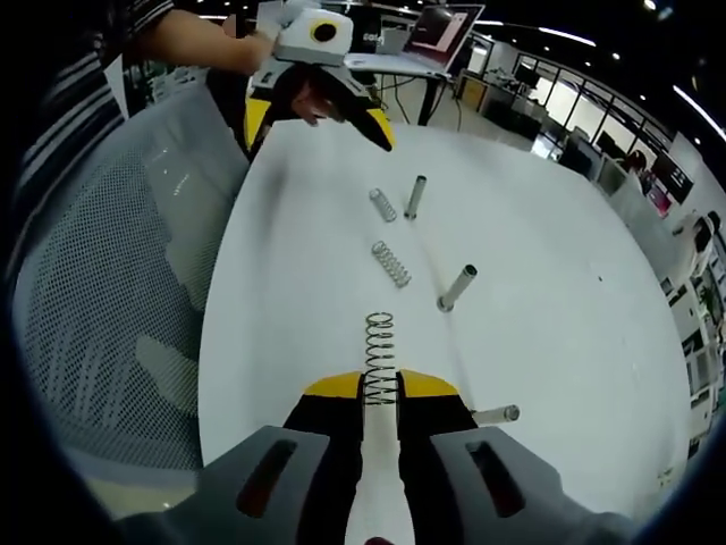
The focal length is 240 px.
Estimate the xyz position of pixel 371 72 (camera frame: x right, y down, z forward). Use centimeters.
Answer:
(-0.3, -43.9, 40.2)

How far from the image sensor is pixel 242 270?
21.5 cm

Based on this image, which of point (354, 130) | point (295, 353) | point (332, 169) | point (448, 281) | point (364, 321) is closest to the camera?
point (295, 353)

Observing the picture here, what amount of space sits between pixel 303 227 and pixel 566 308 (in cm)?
35.8

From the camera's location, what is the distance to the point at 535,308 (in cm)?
23.9

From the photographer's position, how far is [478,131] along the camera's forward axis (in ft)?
9.796

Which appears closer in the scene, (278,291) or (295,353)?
(295,353)

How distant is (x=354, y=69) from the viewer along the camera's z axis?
15.45 inches

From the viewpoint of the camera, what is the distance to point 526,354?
201 mm

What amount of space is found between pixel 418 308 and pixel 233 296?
0.175 m

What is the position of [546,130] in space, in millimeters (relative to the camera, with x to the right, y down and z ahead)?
(3752, -3016, 3519)

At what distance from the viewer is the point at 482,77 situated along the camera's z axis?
338.3 cm

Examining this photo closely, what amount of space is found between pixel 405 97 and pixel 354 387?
12.903 ft

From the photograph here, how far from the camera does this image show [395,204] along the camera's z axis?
0.309m

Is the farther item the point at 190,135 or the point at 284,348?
the point at 190,135

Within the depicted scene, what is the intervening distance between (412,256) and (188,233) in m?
0.266

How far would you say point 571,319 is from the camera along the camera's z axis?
23.6 centimetres

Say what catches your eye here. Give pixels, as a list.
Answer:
- held spring [379,352]
